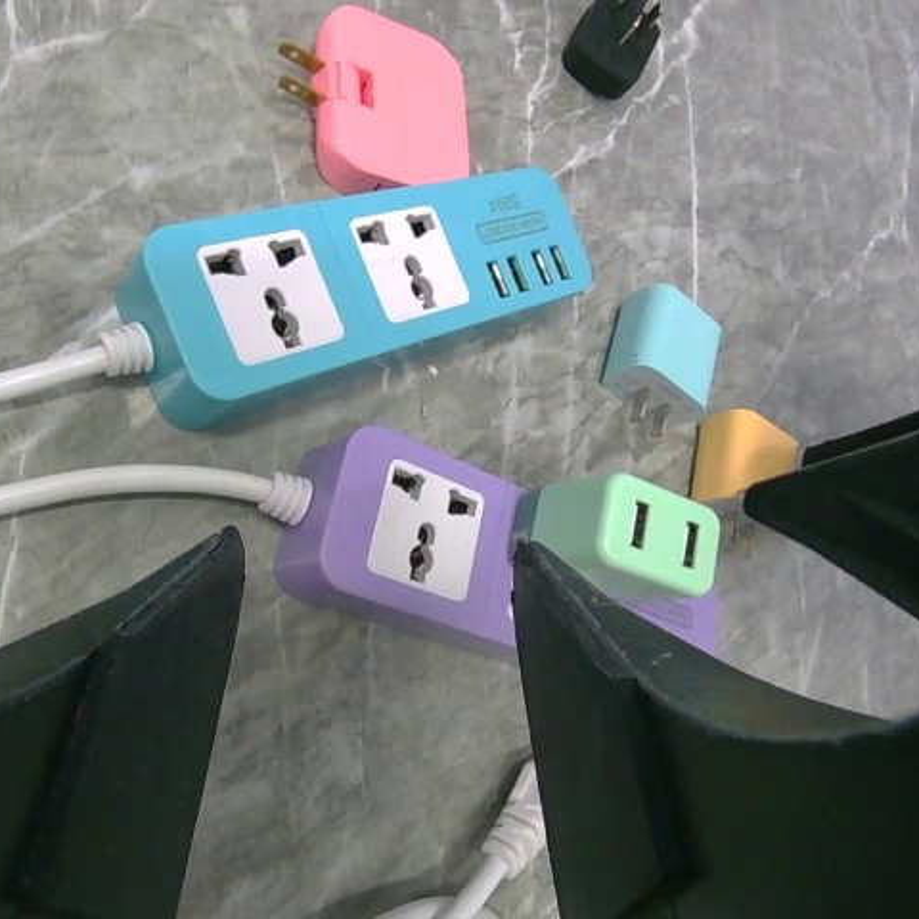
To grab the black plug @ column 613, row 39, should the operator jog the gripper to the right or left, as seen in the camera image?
right
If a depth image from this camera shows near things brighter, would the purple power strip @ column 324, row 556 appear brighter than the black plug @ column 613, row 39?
yes
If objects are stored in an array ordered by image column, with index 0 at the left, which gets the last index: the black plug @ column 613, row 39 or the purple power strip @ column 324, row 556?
the black plug
